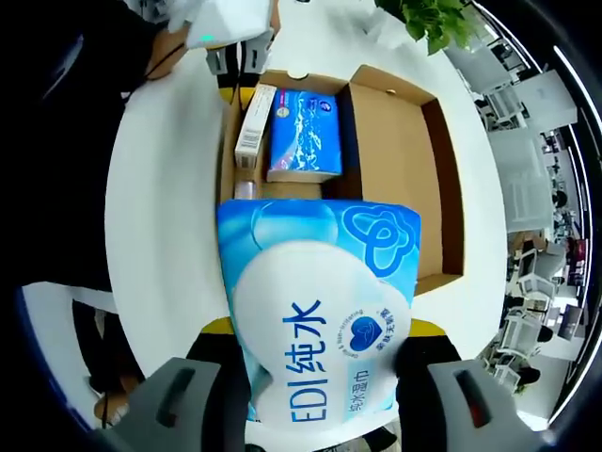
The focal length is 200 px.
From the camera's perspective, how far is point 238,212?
0.256ft

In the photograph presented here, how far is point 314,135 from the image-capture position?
248 millimetres

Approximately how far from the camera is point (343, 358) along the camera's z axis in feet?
0.250

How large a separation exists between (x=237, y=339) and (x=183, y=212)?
249mm

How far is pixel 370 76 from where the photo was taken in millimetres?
223

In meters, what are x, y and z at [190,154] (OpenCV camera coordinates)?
(-0.199, -0.118, 0.252)

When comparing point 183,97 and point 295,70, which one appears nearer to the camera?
point 183,97

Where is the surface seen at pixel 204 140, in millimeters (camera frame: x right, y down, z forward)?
(-180, -142, 259)

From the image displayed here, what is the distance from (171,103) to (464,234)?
1.792 feet

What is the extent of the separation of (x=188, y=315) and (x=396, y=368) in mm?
295

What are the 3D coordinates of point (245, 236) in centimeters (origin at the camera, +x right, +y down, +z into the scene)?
(-2.8, 0.3, 7.7)

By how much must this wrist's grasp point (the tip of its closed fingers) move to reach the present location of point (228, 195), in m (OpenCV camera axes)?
(-0.120, -0.097, 0.098)

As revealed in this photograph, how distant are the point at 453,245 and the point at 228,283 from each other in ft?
0.991

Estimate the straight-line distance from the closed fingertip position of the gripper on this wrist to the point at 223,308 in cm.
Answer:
20.9

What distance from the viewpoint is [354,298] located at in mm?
77

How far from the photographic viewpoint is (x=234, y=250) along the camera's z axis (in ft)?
0.251

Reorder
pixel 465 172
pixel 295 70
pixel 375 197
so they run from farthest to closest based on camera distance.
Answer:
pixel 465 172 > pixel 295 70 > pixel 375 197

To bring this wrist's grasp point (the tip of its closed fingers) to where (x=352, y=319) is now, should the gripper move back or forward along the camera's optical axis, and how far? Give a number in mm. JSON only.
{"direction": "back", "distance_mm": 51}

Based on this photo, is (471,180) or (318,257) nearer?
(318,257)

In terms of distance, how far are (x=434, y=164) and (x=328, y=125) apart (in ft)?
0.589

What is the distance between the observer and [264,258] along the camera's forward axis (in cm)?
7.4

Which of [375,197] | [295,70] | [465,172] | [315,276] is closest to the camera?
[315,276]

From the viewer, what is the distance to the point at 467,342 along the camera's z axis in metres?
0.434

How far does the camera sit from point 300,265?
75mm

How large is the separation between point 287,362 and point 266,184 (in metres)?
0.253

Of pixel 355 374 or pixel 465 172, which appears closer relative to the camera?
pixel 355 374

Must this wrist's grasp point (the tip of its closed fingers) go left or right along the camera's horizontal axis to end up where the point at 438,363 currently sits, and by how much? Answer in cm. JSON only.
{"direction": "right", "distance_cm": 3.9}
